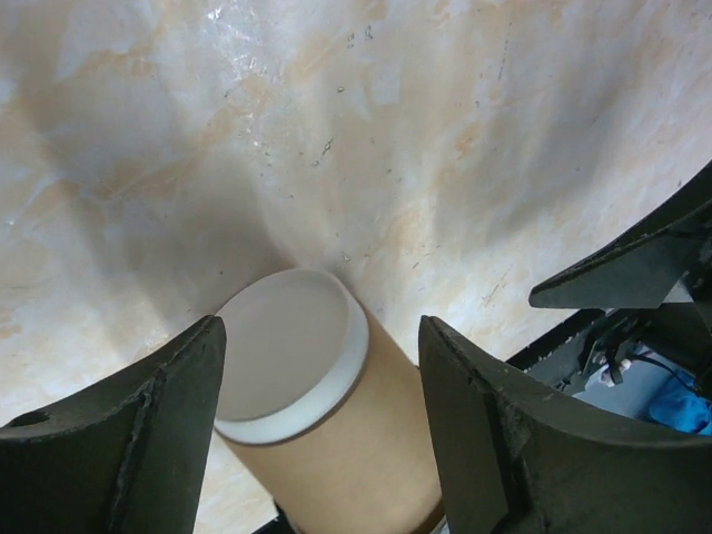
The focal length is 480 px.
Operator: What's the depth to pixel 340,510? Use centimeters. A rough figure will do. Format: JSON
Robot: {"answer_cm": 16}
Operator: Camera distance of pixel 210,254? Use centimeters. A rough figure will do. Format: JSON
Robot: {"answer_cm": 16}
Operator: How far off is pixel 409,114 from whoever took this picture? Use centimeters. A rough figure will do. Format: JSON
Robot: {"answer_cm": 18}
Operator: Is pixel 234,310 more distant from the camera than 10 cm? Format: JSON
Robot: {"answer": true}
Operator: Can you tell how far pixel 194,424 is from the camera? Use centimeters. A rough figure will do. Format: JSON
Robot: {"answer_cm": 11}
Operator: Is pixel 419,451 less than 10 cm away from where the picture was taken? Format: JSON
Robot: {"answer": false}
